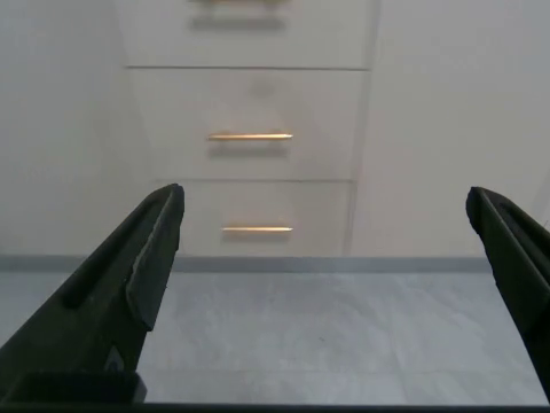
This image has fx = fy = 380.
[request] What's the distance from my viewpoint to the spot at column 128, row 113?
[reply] 0.683 metres or so.
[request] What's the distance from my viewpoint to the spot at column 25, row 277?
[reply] 0.984 metres or so.
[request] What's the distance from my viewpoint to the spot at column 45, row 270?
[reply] 0.991 metres or so.
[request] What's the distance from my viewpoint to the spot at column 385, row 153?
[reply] 0.730 metres or so.
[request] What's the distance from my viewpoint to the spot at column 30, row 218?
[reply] 0.885 metres or so.
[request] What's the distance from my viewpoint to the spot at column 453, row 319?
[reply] 0.794 metres or so.
